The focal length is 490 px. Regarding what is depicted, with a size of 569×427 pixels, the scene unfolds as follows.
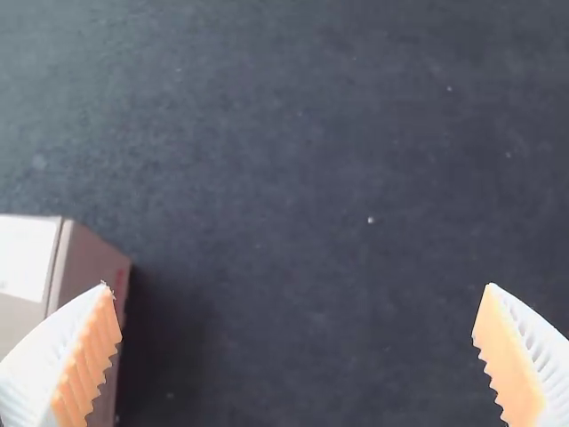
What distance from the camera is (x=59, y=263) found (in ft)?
0.773

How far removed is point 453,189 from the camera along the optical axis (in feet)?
1.053

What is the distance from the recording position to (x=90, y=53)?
40.1cm

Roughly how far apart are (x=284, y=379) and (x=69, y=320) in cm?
19.7

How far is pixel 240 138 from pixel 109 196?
0.352ft

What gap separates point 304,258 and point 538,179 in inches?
7.16

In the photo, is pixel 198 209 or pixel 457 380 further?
pixel 198 209

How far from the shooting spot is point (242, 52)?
0.379m

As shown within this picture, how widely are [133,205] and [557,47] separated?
1.281 ft

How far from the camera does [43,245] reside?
237 mm

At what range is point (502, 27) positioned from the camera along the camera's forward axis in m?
0.369

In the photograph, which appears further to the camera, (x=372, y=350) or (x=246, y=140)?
(x=246, y=140)

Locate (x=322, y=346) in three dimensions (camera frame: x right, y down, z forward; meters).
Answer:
(0.019, 0.075, 0.295)

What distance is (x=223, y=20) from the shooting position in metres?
0.394

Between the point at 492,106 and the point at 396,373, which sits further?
the point at 492,106

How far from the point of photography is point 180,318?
0.309 m

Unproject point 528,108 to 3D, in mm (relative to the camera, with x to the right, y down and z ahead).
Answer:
(189, -92, 338)

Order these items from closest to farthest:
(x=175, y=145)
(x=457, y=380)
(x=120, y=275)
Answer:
(x=457, y=380)
(x=120, y=275)
(x=175, y=145)

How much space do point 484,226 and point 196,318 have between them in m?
0.202

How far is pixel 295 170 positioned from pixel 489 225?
0.140 metres

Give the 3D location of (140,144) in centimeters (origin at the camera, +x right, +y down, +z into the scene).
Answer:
(-11.5, -6.1, 35.8)

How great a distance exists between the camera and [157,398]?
0.958 feet

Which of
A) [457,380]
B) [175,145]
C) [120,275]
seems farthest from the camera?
[175,145]
